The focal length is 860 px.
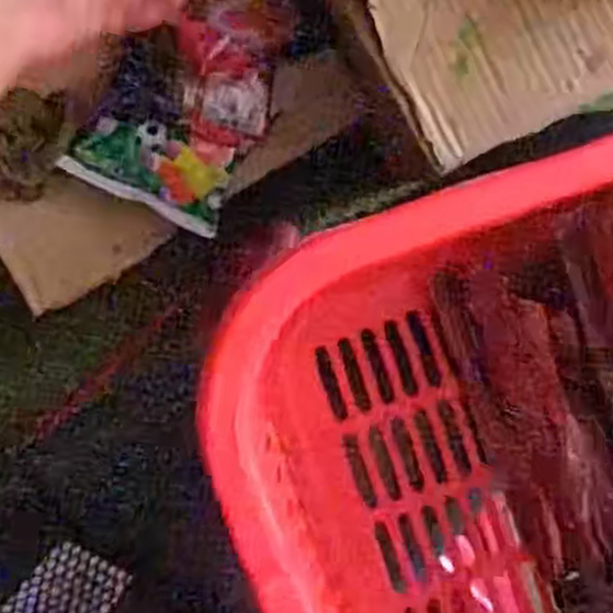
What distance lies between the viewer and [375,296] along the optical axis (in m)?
0.354

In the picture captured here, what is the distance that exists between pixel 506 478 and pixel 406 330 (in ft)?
0.241

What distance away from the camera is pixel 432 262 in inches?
13.88

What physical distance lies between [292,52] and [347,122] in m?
0.089

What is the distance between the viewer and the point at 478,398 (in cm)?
35.6

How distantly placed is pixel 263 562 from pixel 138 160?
1.593ft

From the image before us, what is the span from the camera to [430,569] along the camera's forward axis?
1.194ft

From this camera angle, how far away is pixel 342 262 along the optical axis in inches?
10.16

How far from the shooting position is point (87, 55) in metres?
0.671

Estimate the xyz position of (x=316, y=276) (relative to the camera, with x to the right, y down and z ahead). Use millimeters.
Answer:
(3, -9, 258)

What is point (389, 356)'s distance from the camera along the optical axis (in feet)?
1.168

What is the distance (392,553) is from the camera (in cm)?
36.2

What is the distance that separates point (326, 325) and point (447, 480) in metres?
0.082

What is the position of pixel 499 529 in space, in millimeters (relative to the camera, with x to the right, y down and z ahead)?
(80, 91, 361)

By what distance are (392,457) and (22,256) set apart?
46.8 cm

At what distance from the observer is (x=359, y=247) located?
0.258m

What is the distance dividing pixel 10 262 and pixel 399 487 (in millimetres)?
475

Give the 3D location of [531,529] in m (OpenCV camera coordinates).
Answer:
(0.093, 0.091, 0.359)
